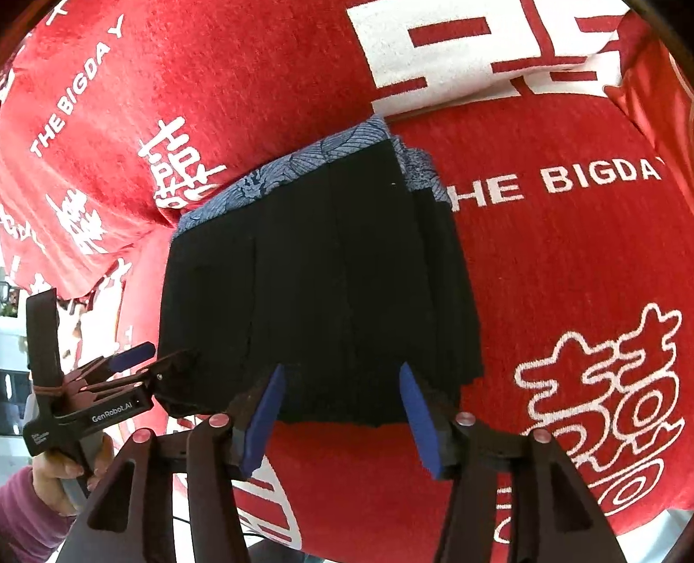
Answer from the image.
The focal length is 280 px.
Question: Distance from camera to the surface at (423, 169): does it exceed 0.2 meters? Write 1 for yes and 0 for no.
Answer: 0

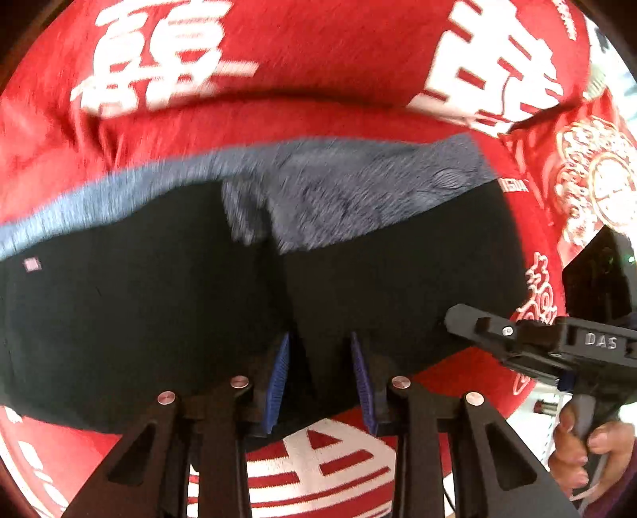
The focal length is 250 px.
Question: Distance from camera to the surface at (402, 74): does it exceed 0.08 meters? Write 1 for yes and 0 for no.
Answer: 1

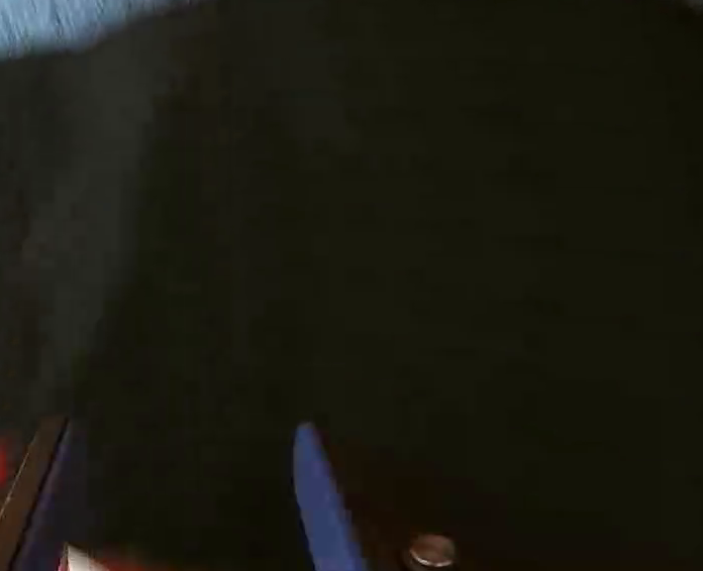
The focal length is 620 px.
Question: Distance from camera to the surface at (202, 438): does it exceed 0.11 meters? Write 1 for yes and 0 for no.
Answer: 1

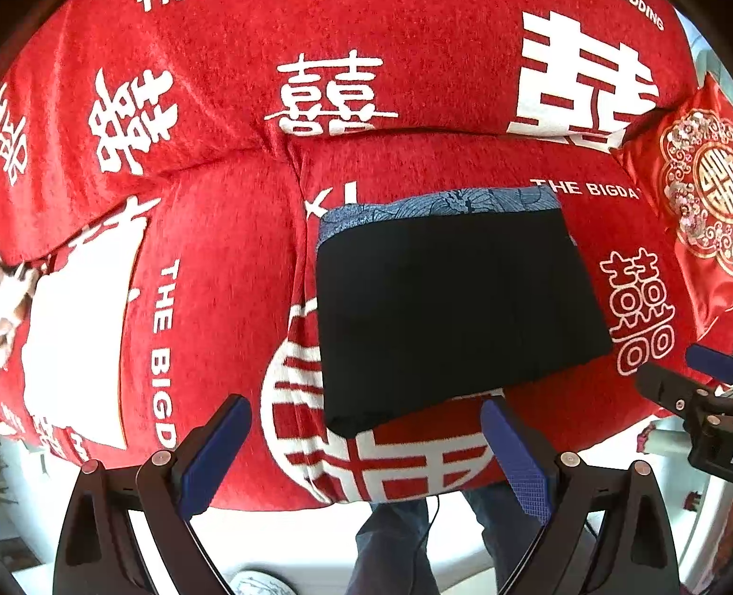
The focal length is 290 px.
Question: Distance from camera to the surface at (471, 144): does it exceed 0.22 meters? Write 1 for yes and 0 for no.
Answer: 1

